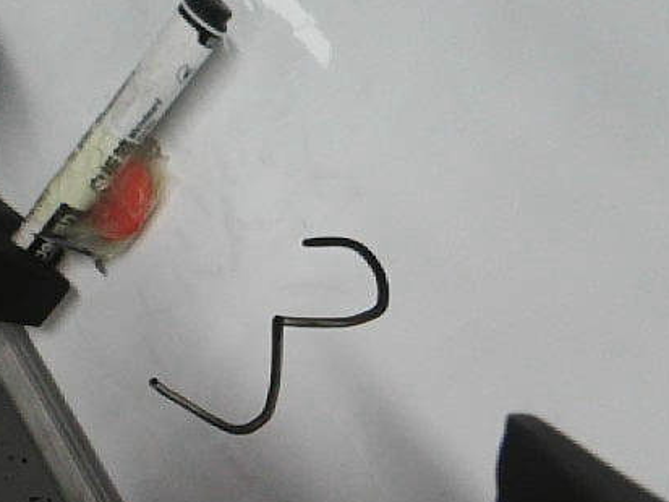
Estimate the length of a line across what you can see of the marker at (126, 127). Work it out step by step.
Real size: about 1.5 cm
Edge pixels: (104, 111), (143, 140)
Size in pixels = sqrt((143 - 104)^2 + (140 - 111)^2) = 49 px
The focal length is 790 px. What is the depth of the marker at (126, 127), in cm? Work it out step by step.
Depth = focal length * real size / size in pixels = 790 * 1.5 / 49 = 24.2 cm
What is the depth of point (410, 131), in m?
0.23
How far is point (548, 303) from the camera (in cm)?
21.1
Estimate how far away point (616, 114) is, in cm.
20.5
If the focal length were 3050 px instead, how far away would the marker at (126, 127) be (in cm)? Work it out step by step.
Depth = focal length * real size / size in pixels = 3050 * 1.5 / 49 = 93.4 cm
